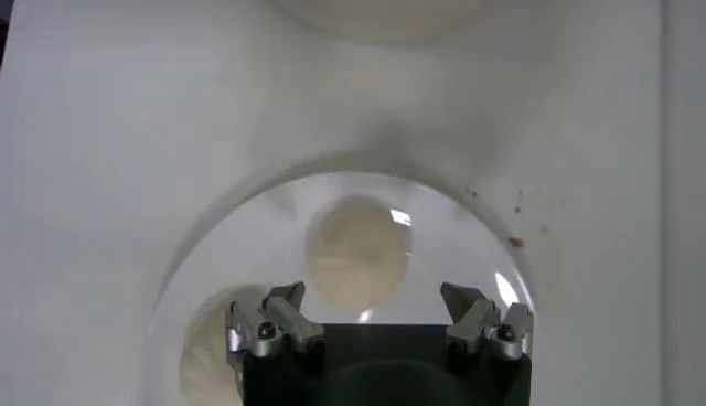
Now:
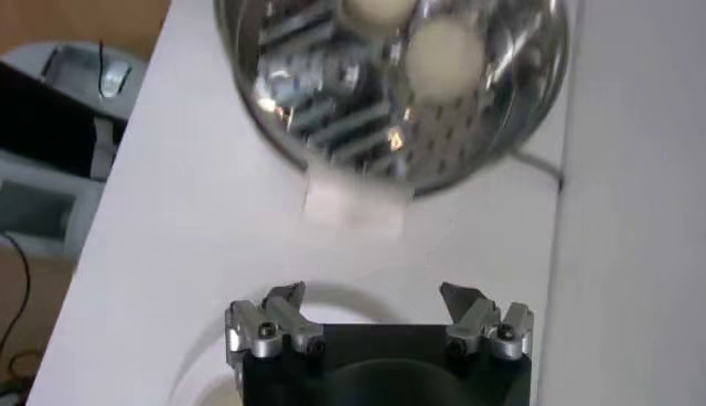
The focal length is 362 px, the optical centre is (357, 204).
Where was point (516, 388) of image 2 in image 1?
on the gripper
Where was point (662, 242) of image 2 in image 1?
out of view
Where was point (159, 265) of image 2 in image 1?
[101, 173]
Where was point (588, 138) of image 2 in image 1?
out of view
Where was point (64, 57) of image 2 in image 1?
out of view
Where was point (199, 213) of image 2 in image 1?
[149, 90]
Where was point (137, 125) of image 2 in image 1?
out of view
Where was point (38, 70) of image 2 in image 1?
out of view
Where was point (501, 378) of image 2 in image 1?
on the gripper
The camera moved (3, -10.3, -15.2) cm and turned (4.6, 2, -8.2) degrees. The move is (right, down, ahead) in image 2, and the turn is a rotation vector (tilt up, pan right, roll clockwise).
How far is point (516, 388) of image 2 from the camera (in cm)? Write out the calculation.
In image 1: it moves with the camera, so can't triangulate
Depth by eye ≈ 12.6 cm
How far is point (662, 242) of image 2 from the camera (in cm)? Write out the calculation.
In image 1: out of view, so can't triangulate
Depth by eye ≈ 35.6 cm
